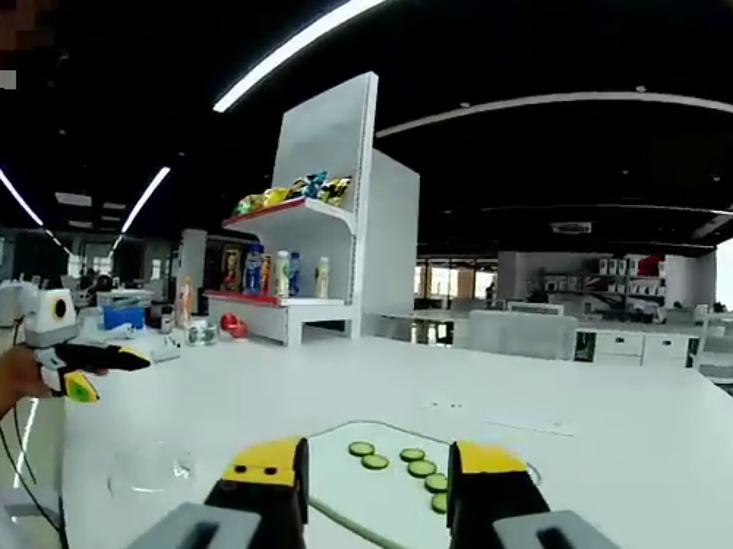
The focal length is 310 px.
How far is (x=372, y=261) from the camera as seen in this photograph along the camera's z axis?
3139mm

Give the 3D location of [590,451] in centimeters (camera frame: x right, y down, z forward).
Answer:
(30.7, 24.0, 28.8)

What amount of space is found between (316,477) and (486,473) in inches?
10.77

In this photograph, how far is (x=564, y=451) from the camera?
30.5 cm

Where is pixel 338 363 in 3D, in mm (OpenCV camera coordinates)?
(-79, 250, 841)

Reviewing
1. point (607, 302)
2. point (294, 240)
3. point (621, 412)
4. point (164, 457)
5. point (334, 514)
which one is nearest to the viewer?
point (334, 514)

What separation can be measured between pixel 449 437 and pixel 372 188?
3028 mm

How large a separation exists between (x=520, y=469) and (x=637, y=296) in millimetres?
6186

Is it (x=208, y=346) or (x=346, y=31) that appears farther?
(x=346, y=31)

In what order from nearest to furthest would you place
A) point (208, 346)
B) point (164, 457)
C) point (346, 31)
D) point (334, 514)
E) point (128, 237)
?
point (334, 514) < point (164, 457) < point (208, 346) < point (346, 31) < point (128, 237)

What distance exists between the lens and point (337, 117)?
4.872ft

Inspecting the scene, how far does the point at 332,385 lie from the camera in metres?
0.638

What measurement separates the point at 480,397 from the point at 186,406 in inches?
22.11

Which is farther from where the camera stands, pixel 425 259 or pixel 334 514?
pixel 425 259

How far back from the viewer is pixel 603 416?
1.271 feet

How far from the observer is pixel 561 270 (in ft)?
16.927

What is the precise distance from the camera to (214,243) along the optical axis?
6.779 metres

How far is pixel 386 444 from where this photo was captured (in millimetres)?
368

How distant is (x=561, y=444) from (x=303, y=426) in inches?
15.28

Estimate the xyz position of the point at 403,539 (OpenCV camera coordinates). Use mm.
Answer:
(27, 217, 183)

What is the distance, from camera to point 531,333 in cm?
100.1

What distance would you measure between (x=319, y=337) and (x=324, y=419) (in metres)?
0.861
